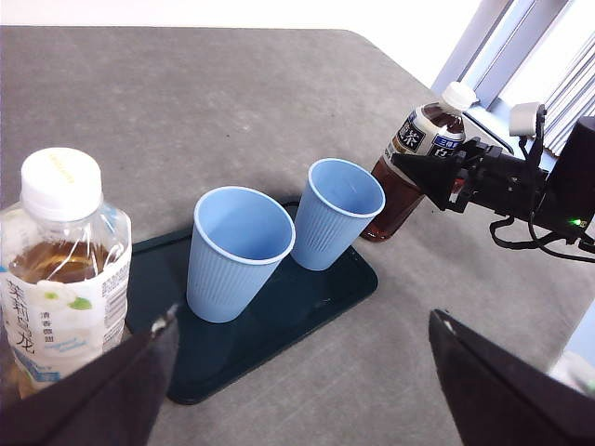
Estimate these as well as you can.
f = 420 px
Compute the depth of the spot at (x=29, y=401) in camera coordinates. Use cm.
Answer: 7.8
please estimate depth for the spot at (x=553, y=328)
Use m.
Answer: 0.566
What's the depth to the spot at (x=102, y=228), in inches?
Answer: 8.0
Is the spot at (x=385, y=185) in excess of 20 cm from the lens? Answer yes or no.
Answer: yes
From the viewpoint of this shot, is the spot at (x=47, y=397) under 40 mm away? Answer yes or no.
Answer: no
